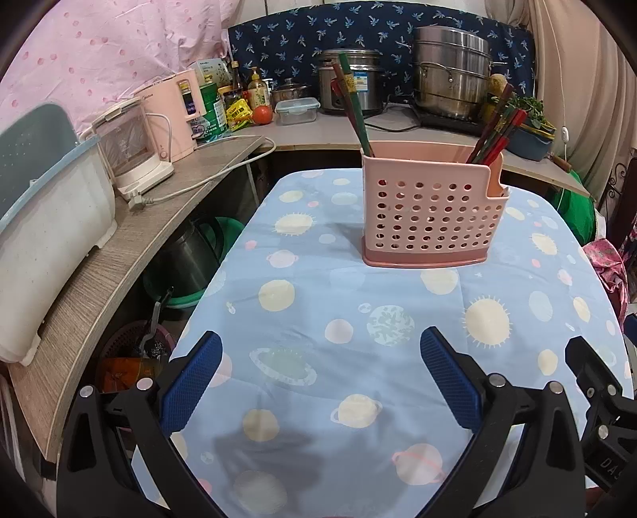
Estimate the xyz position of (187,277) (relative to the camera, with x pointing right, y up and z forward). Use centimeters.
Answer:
(-32.5, -4.7, 54.1)

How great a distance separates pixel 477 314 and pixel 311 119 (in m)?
0.758

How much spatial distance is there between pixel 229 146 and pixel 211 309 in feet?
1.508

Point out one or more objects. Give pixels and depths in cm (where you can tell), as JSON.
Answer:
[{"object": "pink kettle", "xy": [175, 112], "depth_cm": 48.5}, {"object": "blue planet-print tablecloth", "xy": [358, 319], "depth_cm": 25.9}, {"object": "white tub", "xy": [44, 223]}, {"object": "pink perforated utensil basket", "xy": [430, 215], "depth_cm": 24.9}]

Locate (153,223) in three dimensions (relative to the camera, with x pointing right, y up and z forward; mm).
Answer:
(-269, 56, 329)

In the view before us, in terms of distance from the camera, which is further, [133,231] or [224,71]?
[224,71]

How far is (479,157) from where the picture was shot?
0.683 feet

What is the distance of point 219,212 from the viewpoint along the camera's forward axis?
2.441ft

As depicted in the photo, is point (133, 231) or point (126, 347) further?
point (126, 347)

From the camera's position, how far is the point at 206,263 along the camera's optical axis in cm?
59.9

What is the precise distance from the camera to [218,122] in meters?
0.670

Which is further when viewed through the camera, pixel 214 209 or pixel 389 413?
pixel 214 209

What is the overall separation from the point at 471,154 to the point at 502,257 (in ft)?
0.555

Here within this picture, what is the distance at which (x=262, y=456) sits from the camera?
16.1 cm

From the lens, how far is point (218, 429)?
0.180 metres

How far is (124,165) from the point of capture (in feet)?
1.352

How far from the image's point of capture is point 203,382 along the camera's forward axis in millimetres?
85

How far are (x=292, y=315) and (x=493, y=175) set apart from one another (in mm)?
315
